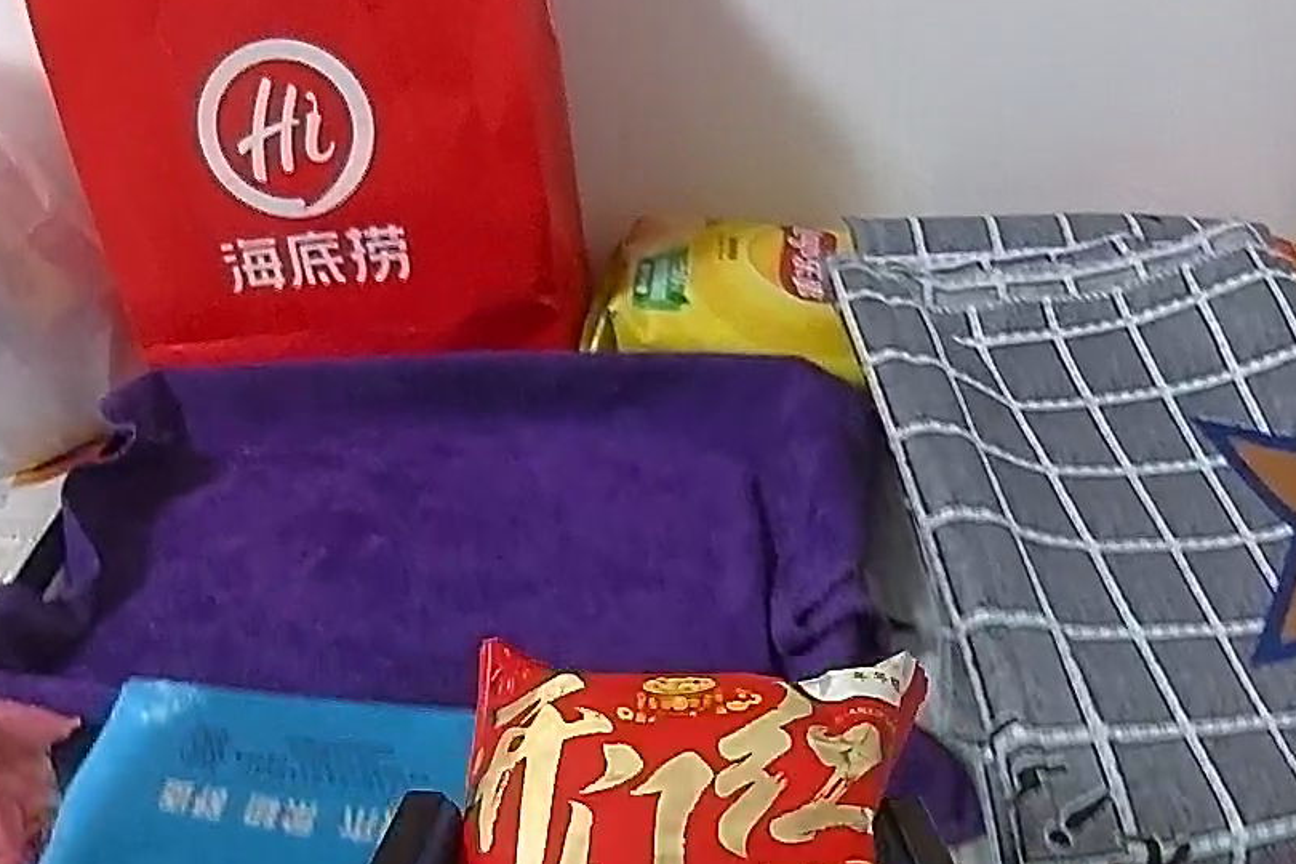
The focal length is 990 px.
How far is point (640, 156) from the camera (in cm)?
49.5
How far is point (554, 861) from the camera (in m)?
0.10
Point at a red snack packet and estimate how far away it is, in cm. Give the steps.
Location: (664, 839)
Edges: (464, 842), (875, 859)
Span in the image = sqrt((875 - 464)**2 + (859 - 842)**2) = 411 px
True span ~ 4.3 cm
Depth = focal length * true span / span in the image = 990 * 4.3 / 411 = 10.4 cm
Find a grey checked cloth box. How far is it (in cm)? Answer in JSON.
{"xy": [1244, 644], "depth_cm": 31.5}
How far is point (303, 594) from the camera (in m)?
0.38
